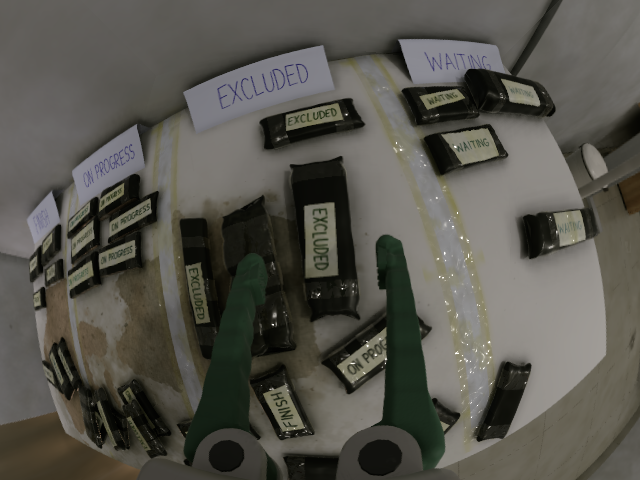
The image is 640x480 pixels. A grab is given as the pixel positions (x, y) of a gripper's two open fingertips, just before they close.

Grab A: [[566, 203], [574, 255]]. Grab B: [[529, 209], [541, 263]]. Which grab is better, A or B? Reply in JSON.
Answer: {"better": "A", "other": "off_balance"}

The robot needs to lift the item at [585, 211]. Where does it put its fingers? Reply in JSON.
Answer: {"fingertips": [[554, 206], [566, 255]]}

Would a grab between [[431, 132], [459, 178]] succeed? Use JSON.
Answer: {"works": true}

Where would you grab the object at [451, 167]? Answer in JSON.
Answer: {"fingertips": [[453, 127], [480, 174]]}

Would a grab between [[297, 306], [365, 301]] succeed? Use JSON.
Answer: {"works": false, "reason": "off_balance"}

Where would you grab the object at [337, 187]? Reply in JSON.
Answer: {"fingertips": [[290, 243], [362, 233]]}

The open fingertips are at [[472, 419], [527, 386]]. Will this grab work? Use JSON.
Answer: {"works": true}

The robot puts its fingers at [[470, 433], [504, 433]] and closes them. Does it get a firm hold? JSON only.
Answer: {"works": false, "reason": "off_balance"}

